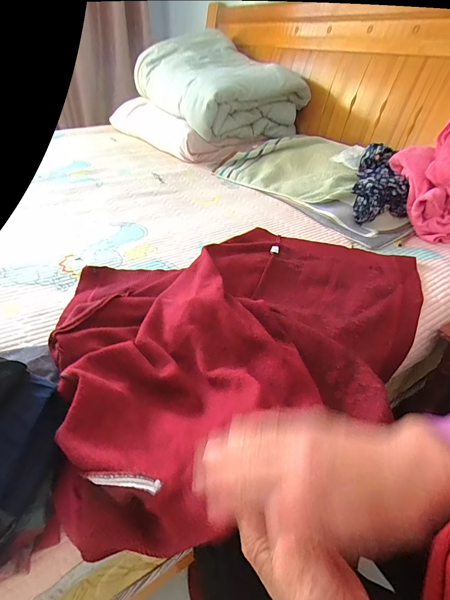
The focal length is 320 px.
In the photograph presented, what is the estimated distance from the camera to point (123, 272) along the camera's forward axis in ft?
2.03

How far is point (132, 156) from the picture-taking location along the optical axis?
1.22 m

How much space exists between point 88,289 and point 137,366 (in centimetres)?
25.5

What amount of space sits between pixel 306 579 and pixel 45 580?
25.3 cm

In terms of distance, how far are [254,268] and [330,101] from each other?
95.8 cm

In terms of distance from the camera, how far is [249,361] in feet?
1.32

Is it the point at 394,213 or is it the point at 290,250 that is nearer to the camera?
the point at 290,250

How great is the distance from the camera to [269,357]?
399 mm

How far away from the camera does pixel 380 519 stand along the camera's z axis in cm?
18.5

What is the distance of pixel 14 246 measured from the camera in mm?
680

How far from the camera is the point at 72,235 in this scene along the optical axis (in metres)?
0.73

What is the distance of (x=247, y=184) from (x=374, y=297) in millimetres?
587

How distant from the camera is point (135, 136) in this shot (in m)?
1.41

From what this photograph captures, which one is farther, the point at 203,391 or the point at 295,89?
the point at 295,89

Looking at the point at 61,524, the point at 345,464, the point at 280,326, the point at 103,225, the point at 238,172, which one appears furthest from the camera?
the point at 238,172

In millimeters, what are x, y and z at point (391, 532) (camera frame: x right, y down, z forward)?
(95, 132, 183)

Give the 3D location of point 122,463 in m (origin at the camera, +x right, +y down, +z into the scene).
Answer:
(-0.088, 0.141, 0.276)

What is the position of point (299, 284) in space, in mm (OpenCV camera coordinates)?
(140, -29, 602)

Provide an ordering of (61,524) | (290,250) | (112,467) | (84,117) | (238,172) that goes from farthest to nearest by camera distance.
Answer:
1. (84,117)
2. (238,172)
3. (290,250)
4. (61,524)
5. (112,467)

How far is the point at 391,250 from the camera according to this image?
70.5cm

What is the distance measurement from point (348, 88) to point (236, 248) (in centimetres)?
97.8

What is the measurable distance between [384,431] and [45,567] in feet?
1.06
